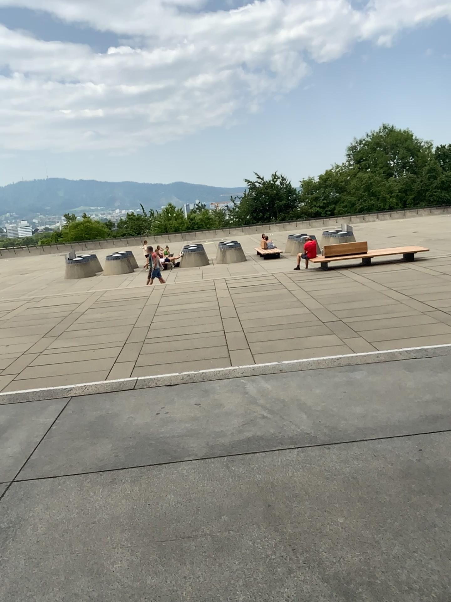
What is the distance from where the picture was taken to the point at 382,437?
2984 mm

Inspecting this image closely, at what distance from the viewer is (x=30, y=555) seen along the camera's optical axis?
221 centimetres

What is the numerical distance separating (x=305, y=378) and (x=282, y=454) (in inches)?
53.2

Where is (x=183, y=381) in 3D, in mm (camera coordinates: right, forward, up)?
(-387, 4492, -732)

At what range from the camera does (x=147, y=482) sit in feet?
9.00

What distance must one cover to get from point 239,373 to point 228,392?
0.54m

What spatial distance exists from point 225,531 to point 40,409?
7.53ft

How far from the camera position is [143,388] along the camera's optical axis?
173 inches

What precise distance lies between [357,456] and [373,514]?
559 mm

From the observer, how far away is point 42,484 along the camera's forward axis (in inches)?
111

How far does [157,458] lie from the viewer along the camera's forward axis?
300 centimetres

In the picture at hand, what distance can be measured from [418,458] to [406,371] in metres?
1.44

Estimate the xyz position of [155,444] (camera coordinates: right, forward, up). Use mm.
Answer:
(-453, 3178, -920)

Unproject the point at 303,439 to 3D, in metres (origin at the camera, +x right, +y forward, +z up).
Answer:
(0.47, 3.05, -0.85)

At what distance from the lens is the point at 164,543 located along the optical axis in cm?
220

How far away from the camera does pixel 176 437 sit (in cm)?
325

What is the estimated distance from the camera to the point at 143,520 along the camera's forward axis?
2393 millimetres
